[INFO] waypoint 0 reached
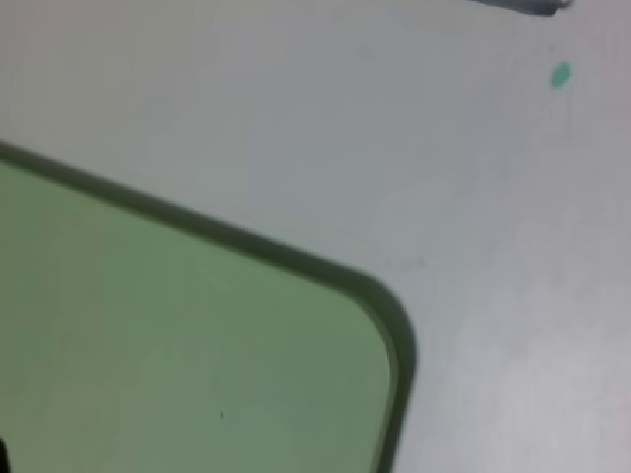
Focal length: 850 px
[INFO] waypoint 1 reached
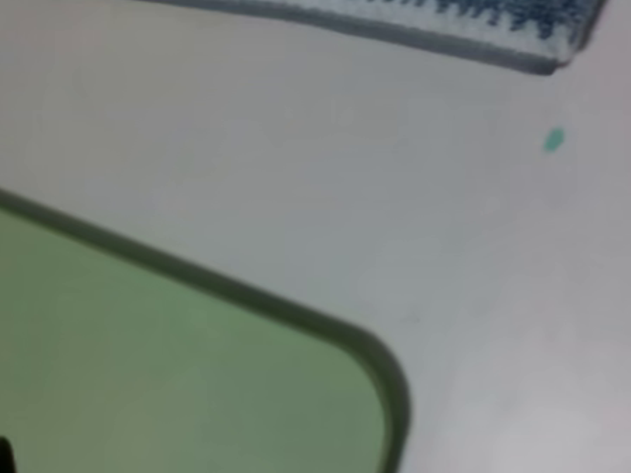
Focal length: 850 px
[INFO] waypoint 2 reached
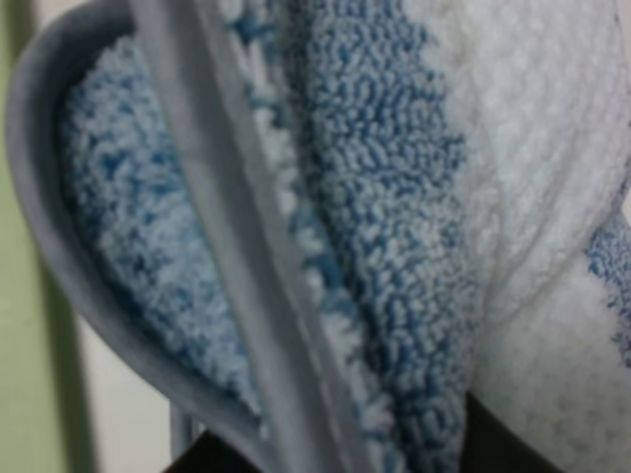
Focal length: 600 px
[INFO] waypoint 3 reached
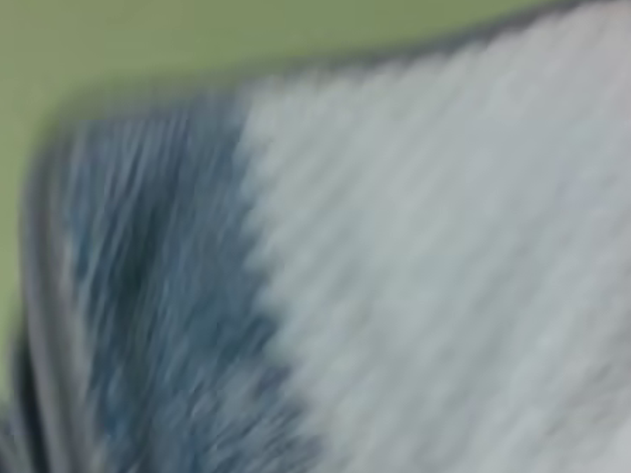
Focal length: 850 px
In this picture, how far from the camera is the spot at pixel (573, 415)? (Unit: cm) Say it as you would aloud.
Twenty-four centimetres
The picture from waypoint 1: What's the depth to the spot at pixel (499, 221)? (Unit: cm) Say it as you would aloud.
Thirty-five centimetres
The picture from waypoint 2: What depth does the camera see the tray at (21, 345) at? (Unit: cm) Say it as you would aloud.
Twenty centimetres
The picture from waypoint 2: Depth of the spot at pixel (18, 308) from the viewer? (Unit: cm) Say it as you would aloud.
Twenty centimetres
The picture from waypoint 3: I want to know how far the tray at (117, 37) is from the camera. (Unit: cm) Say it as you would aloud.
Thirty-two centimetres
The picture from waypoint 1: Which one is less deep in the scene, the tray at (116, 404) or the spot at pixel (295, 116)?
The spot at pixel (295, 116)
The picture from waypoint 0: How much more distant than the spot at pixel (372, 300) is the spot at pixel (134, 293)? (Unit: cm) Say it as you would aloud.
Nine centimetres
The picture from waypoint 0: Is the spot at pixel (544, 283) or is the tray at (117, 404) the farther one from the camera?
The tray at (117, 404)
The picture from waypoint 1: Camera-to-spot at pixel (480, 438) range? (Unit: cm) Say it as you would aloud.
Thirty-six centimetres
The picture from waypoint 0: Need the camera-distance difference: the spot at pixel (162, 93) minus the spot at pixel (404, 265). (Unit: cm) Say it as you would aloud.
Eight centimetres
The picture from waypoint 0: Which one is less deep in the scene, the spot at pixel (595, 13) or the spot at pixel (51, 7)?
The spot at pixel (595, 13)
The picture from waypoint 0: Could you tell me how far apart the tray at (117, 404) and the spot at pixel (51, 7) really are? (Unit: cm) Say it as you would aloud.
Twenty-three centimetres
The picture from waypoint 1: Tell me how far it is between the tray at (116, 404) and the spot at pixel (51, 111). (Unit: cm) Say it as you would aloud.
Eighteen centimetres
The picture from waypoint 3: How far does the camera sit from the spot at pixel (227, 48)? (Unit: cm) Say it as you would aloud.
Thirty-one centimetres
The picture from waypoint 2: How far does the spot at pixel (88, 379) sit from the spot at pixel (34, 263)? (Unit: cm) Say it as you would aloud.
Four centimetres
